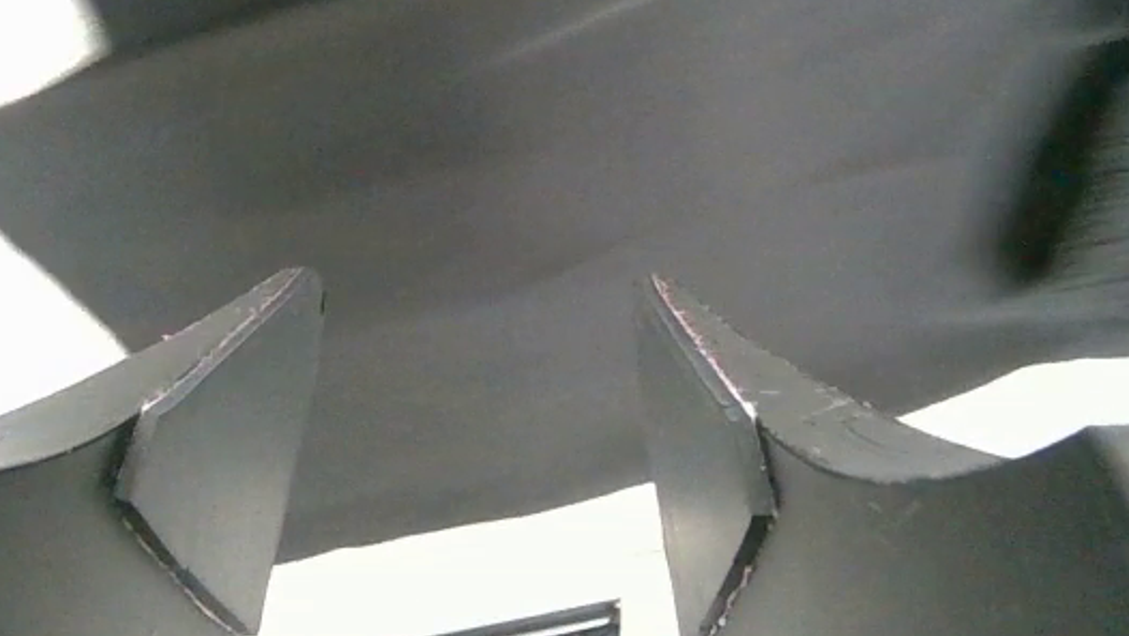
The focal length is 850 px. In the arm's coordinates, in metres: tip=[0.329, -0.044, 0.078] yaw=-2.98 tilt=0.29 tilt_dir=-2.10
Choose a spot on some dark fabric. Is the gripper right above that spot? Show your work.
Dark fabric: pixel (773, 84)
Where the gripper would land: (428, 88)
Gap right in the image ≈ 0.092 m
Gap up in the image ≈ -0.009 m
Image right, in the arm's axes = (cos(yaw), sin(yaw)) = (cos(-2.98), sin(-2.98)) = (-0.987, -0.161)
Image up, in the arm's axes = (-sin(yaw), cos(yaw)) = (0.161, -0.987)
Move = gap right · image right + gap up · image up = 0.092 · (-0.987, -0.161) + (-0.009) · (0.161, -0.987) = (-0.092, -0.006) m
Goal = tip + move = (0.329, -0.044) + (-0.092, -0.006) = (0.237, -0.050) m
Length of the move = √((-0.092)² + (-0.006)²) = 0.092 m
Lined up (within 0.02 m)? 0.092 ≥ 0.02, so no
